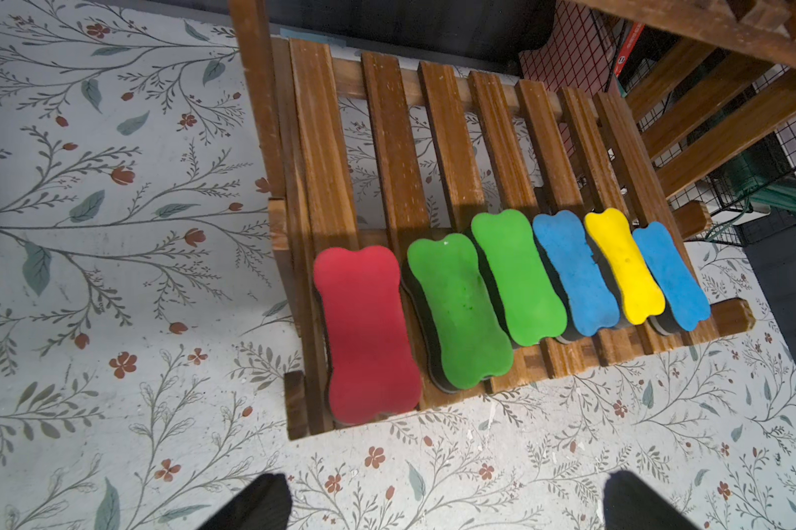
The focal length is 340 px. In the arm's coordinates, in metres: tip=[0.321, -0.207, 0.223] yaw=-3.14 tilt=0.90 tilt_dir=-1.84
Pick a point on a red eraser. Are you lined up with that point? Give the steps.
Red eraser: at (377, 377)
Spot straight below the gripper: (359, 459)
Offset right in the picture ≈ -0.016 m (as if seen from straight overhead; perspective puts the point's pixel right of the landing spot)
Offset up in the picture ≈ 0.035 m
Picture right, in the arm's axes = (cos(yaw), sin(yaw)) = (cos(-3.14), sin(-3.14)) = (-1.000, -0.002)
Picture up, in the arm's axes = (-sin(yaw), cos(yaw)) = (0.002, -1.000)
Move = offset right × picture right + offset up × picture up = -0.016 × (-1.000, -0.002) + 0.035 × (0.002, -1.000) = (0.016, -0.035) m
New position = tip + move = (0.321, -0.207) + (0.016, -0.035) = (0.337, -0.242) m
Distance to move = √(0.016² + (-0.035)²) = 0.038 m
Lined up (within 0.02 m)? 0.038 ≥ 0.02, so no
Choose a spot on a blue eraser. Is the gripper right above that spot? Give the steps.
Blue eraser: at (559, 231)
Spot straight below the gripper: (359, 459)
Offset right in the picture ≈ 0.084 m
Offset up in the picture ≈ 0.118 m
Picture right, in the arm's axes = (cos(yaw), sin(yaw)) = (cos(-3.14), sin(-3.14)) = (-1.000, -0.002)
Picture up, in the arm's axes = (-sin(yaw), cos(yaw)) = (0.002, -1.000)
Move = offset right × picture right + offset up × picture up = 0.084 × (-1.000, -0.002) + 0.118 × (0.002, -1.000) = (-0.084, -0.118) m
New position = tip + move = (0.321, -0.207) + (-0.084, -0.118) = (0.237, -0.325) m
Distance to move = √((-0.084)² + (-0.118)²) = 0.145 m
Lined up (within 0.02 m)? 0.145 ≥ 0.02, so no
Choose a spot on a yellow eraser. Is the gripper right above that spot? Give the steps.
Yellow eraser: at (609, 231)
Spot straight below the gripper: (359, 459)
Offset right in the picture ≈ 0.120 m
Offset up in the picture ≈ 0.125 m
Picture right, in the arm's axes = (cos(yaw), sin(yaw)) = (cos(-3.14), sin(-3.14)) = (-1.000, -0.002)
Picture up, in the arm's axes = (-sin(yaw), cos(yaw)) = (0.002, -1.000)
Move = offset right × picture right + offset up × picture up = 0.120 × (-1.000, -0.002) + 0.125 × (0.002, -1.000) = (-0.120, -0.125) m
New position = tip + move = (0.321, -0.207) + (-0.120, -0.125) = (0.201, -0.332) m
Distance to move = √((-0.120)² + (-0.125)²) = 0.173 m
Lined up (within 0.02 m)? 0.173 ≥ 0.02, so no
